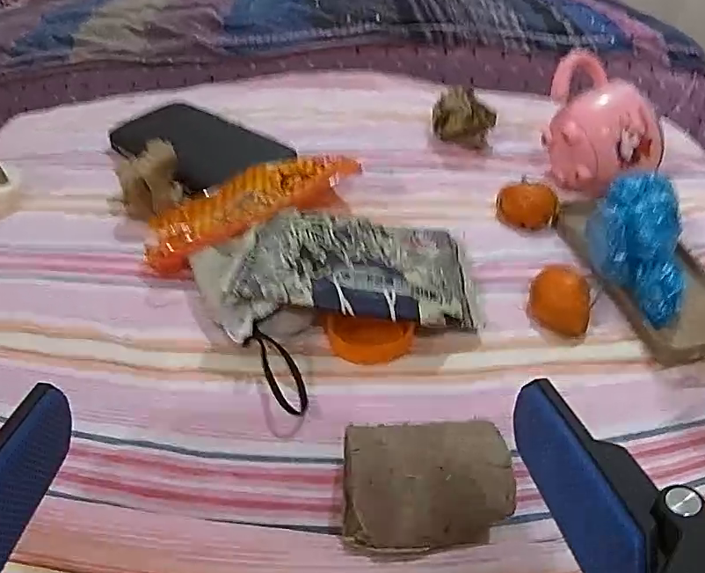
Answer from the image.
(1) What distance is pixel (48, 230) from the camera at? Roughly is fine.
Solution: Roughly 31 cm
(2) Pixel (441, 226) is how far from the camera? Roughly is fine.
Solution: Roughly 33 cm
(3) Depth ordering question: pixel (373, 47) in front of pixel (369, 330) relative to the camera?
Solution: No
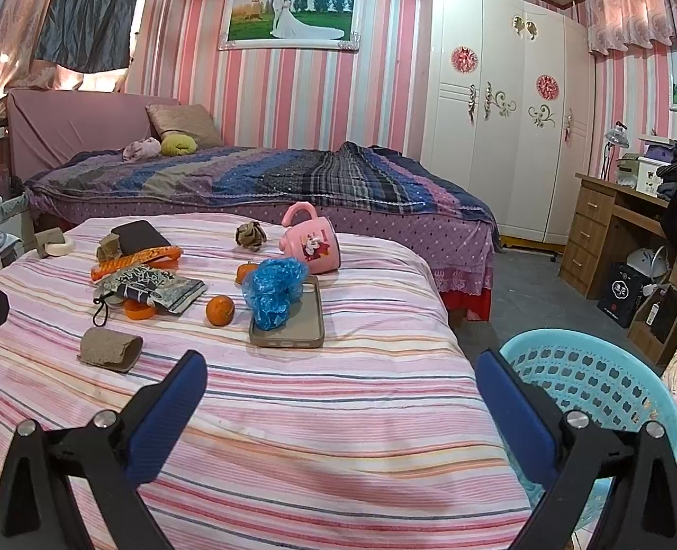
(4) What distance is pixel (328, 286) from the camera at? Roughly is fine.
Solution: Roughly 43 cm
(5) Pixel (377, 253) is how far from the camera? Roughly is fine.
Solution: Roughly 54 cm
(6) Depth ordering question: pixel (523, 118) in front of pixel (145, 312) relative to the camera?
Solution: No
